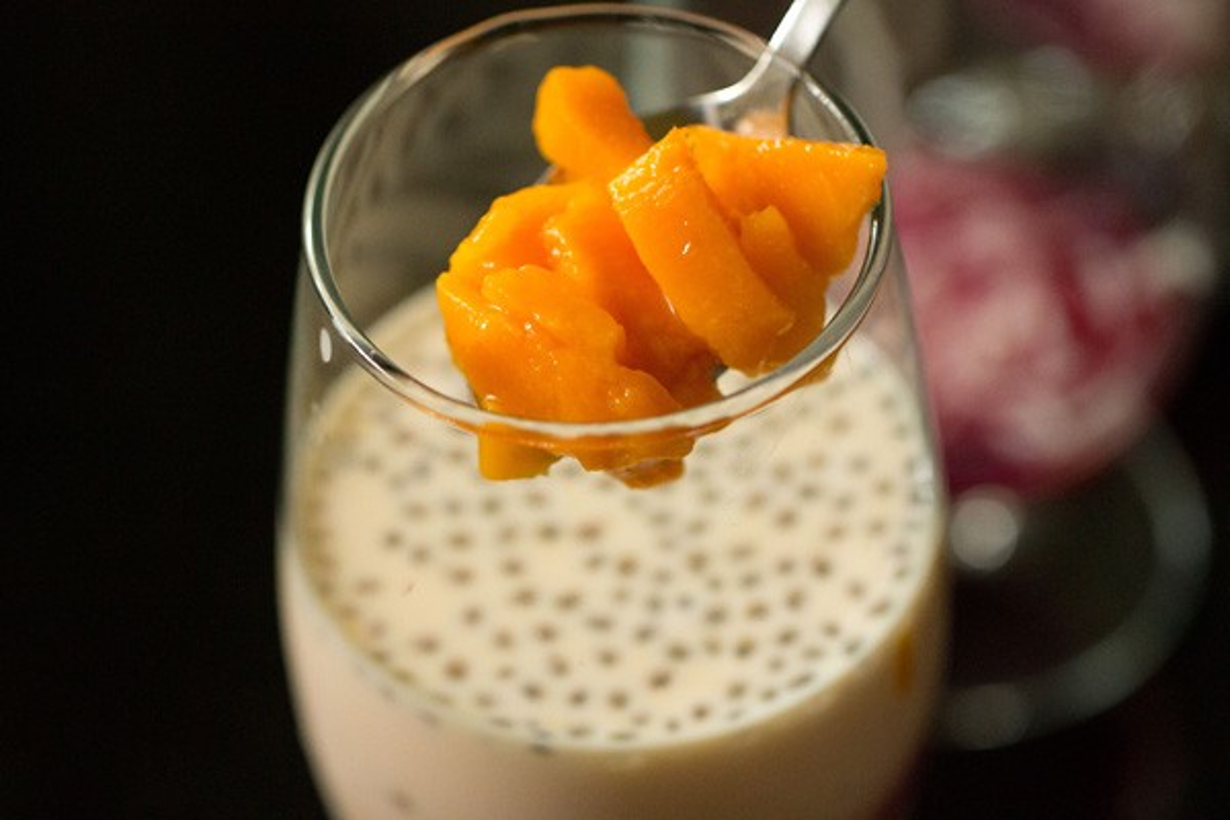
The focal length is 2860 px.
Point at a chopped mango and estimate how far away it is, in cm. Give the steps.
Position in the image: (642, 275)
Edges: (470, 386), (872, 148)
Apparent span = sqrt((872 - 470)^2 + (386 - 148)^2) = 467 px
Real span: about 4.6 cm
Distance from the camera = focal length * real span / apparent span = 2860 * 4.6 / 467 = 28.2 cm
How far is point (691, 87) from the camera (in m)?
0.343
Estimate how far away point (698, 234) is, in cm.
27.5
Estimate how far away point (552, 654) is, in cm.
31.5
